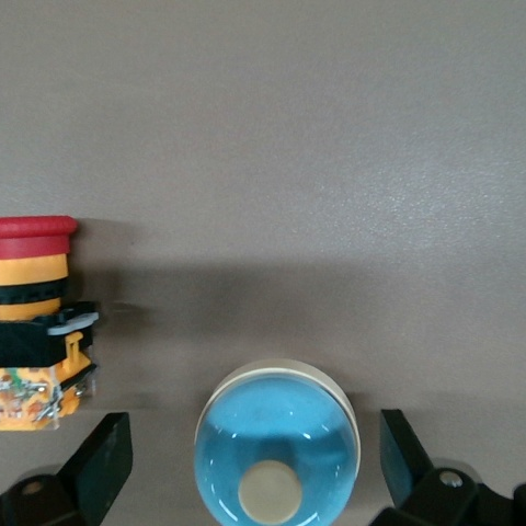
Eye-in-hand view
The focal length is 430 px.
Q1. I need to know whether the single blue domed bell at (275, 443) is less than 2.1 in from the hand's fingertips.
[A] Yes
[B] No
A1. A

